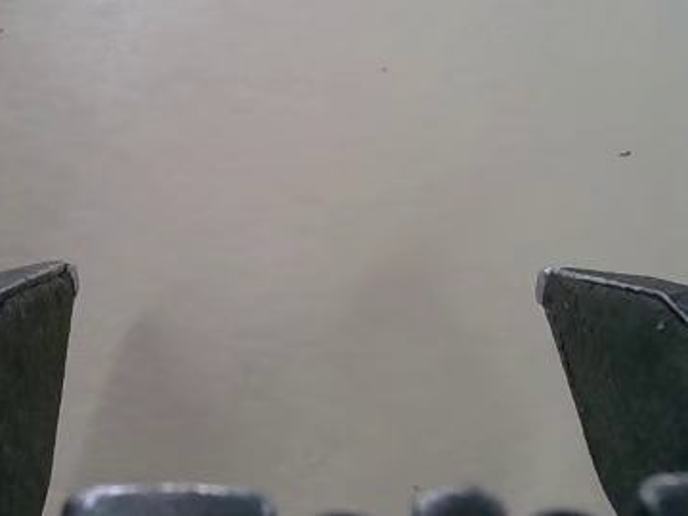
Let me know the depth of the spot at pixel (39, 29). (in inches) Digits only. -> 6.5
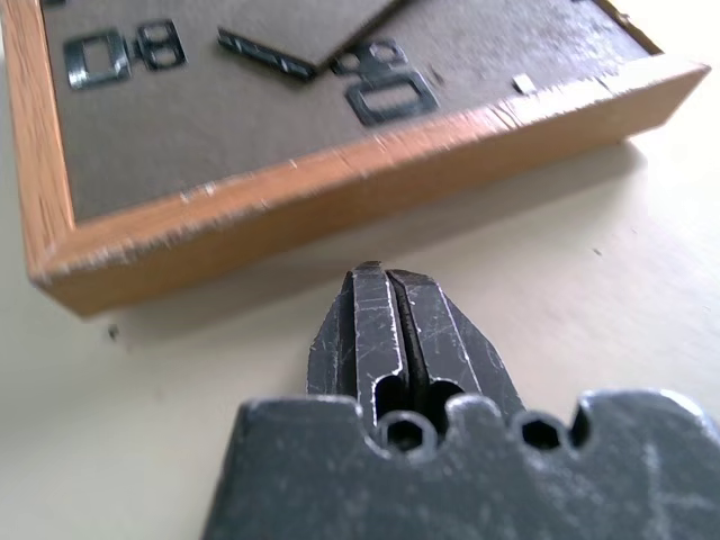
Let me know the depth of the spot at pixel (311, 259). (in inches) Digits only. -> 4.7
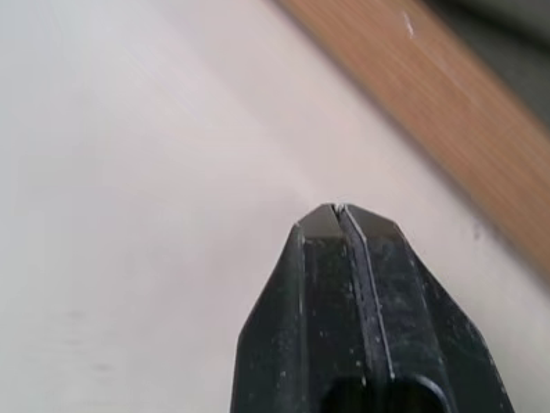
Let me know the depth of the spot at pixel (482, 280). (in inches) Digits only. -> 5.0
